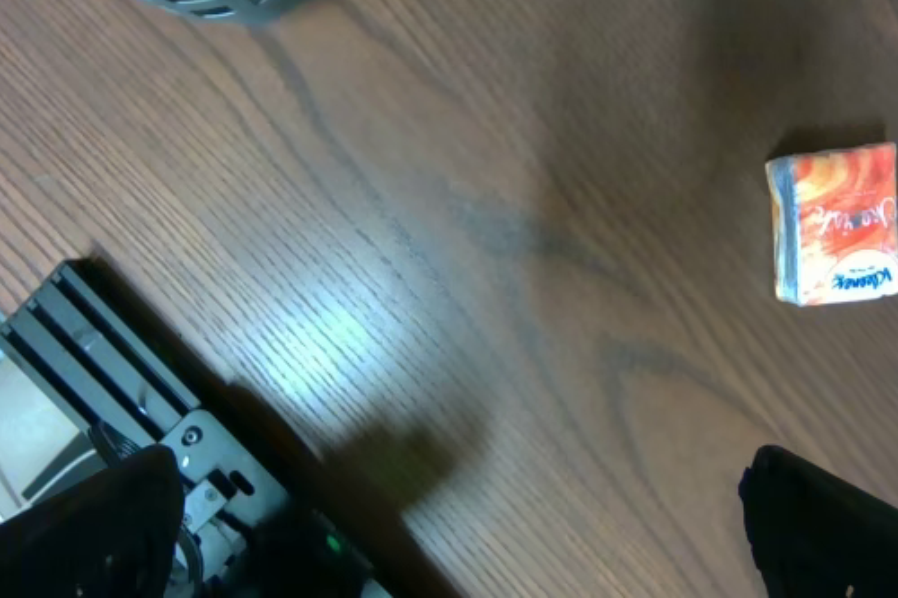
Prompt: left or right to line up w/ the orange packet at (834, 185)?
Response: Right

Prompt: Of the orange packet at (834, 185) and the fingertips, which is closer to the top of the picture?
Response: The orange packet at (834, 185)

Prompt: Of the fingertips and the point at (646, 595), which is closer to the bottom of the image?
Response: The point at (646, 595)

